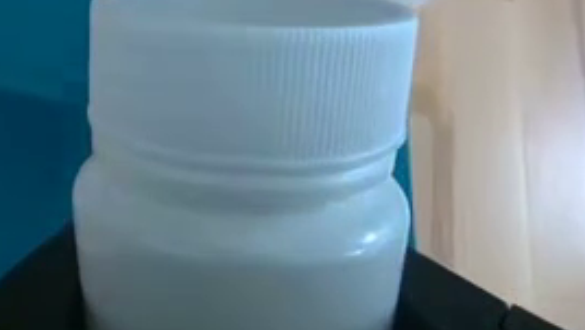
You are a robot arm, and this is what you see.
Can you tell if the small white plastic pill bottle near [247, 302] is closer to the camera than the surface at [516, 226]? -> yes
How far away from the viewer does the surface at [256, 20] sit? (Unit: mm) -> about 66 millimeters
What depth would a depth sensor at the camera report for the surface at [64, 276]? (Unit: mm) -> about 80 millimeters
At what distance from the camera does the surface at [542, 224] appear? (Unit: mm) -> about 381 millimeters
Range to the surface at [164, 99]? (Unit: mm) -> about 66 millimeters
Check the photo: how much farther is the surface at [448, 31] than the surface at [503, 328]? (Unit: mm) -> about 324 millimeters
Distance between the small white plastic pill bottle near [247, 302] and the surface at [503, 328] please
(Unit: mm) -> about 27 millimeters
